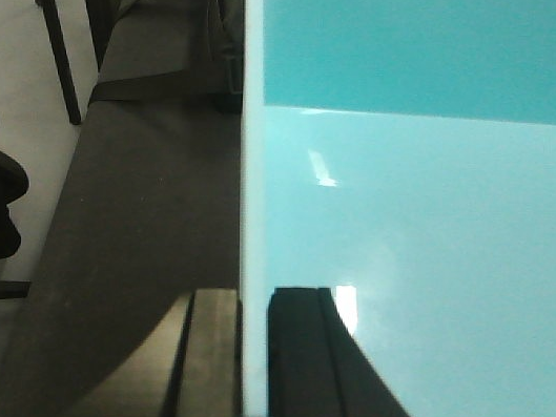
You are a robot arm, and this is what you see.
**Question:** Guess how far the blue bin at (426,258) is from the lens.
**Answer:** 22.5 centimetres

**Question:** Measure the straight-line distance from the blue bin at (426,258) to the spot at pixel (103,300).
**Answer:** 43.6 centimetres

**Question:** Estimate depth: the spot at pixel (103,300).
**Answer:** 57.1 centimetres

